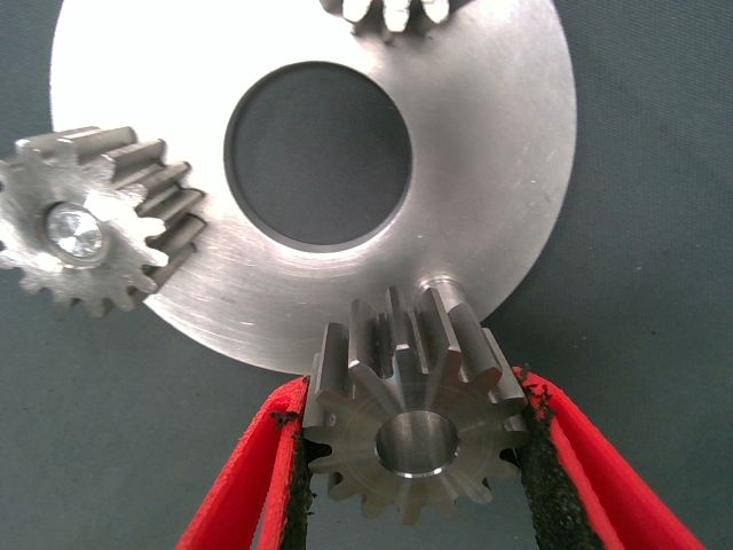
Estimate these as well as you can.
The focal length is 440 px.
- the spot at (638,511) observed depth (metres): 0.06
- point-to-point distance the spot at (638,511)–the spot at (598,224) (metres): 0.09
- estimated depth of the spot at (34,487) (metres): 0.17
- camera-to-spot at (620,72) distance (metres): 0.12
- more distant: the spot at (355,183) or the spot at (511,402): spot at (355,183)
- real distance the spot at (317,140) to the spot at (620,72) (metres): 0.09
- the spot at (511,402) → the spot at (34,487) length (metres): 0.19
